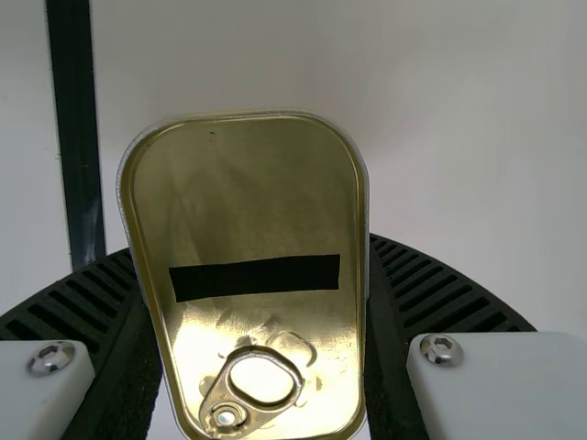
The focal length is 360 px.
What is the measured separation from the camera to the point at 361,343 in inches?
3.69

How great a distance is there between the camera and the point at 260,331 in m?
0.09

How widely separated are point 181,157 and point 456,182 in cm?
15.1

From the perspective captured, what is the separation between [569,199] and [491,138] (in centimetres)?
5.9

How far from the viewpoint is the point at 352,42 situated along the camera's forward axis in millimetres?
164

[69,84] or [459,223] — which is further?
[459,223]

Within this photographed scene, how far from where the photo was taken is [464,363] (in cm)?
6.1

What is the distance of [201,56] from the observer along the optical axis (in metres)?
0.16

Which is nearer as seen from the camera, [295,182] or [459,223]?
[295,182]

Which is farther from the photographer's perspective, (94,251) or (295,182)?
(94,251)

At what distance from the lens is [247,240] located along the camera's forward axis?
8.7 centimetres

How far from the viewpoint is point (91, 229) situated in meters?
0.18

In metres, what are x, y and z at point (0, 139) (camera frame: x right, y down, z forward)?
(-0.136, -0.037, 0.165)

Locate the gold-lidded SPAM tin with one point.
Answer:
(258, 210)

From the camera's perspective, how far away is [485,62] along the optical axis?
171 mm

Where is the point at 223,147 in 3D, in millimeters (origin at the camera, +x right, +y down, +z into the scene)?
(-16, -16, 81)

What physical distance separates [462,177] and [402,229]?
0.134ft

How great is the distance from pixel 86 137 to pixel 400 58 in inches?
5.97
